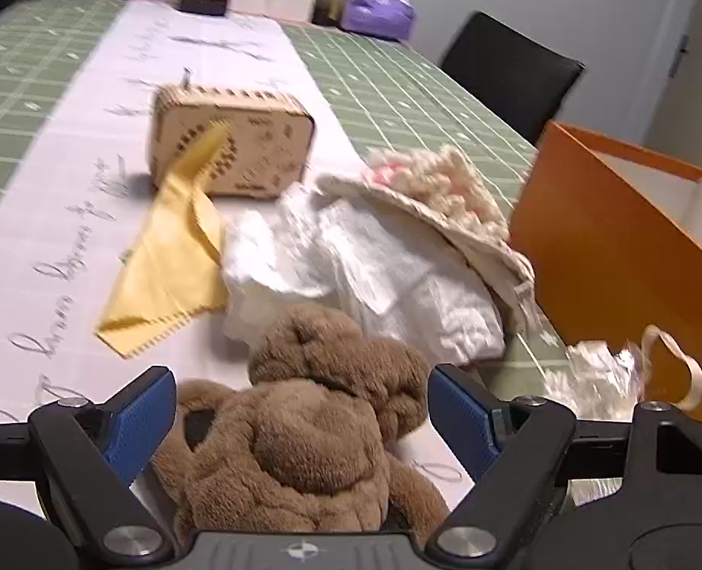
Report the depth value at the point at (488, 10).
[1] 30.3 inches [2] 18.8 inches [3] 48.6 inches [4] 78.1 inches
[3]
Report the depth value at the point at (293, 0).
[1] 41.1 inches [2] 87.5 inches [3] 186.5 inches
[1]
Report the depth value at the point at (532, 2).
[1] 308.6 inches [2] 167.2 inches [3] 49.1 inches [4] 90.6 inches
[3]
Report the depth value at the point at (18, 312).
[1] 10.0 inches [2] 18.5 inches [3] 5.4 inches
[1]
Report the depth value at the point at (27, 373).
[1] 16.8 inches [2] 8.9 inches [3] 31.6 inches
[2]
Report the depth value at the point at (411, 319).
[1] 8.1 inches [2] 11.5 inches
[2]
